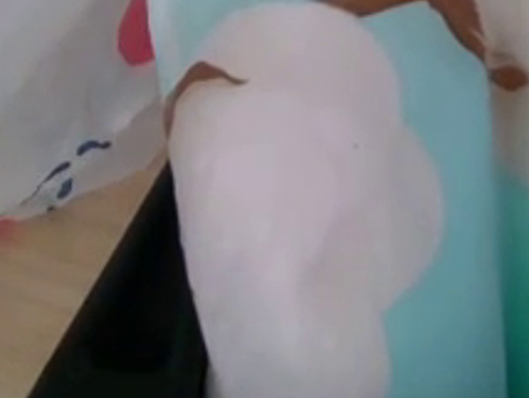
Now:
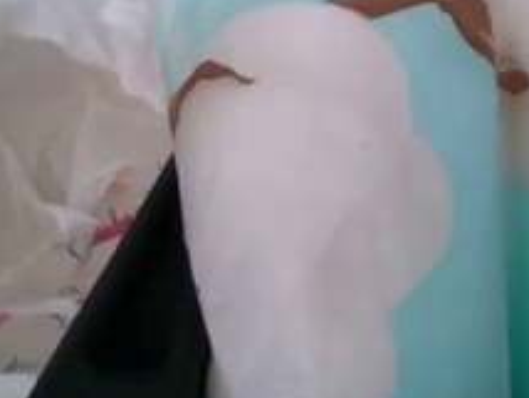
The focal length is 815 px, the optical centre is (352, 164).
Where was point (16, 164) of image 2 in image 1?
out of view
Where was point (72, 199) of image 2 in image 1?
out of view
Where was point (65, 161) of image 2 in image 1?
out of view
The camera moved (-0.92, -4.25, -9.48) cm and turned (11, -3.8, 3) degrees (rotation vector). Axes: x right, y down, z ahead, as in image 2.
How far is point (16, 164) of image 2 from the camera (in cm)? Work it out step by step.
Same point in image 1: out of view, so can't triangulate
Depth by eye ≈ 46.8 cm
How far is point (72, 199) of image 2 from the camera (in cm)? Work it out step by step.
Same point in image 1: out of view, so can't triangulate
Depth by eye ≈ 47.0 cm
